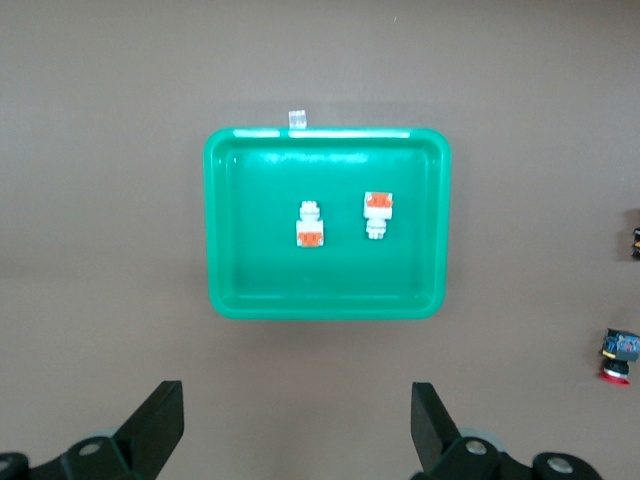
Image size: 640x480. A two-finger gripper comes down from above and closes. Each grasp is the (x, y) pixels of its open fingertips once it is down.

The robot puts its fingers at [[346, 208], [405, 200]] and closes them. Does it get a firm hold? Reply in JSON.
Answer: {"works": true}

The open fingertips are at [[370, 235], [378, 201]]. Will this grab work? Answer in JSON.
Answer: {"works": false, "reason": "finger_hits_object"}

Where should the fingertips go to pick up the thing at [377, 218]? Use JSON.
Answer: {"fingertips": [[355, 214], [395, 215]]}

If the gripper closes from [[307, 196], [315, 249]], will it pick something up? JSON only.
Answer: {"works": true}

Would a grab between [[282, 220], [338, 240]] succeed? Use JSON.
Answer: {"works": true}

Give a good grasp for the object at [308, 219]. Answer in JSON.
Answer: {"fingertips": [[291, 223], [329, 223]]}

